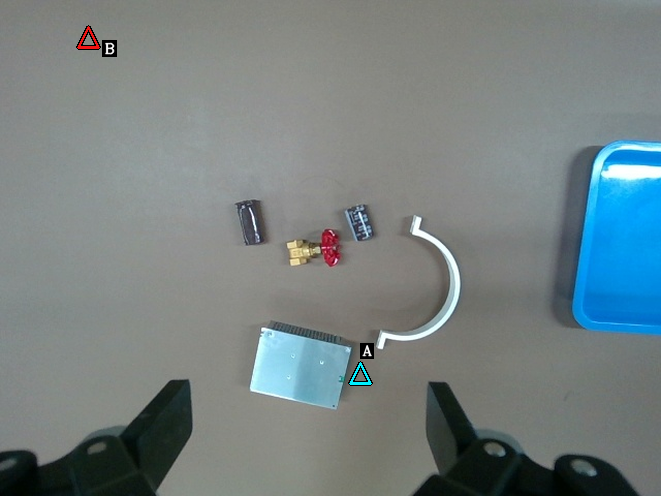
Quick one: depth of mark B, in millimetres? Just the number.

553

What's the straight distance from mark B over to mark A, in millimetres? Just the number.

620

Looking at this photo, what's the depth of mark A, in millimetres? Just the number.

610

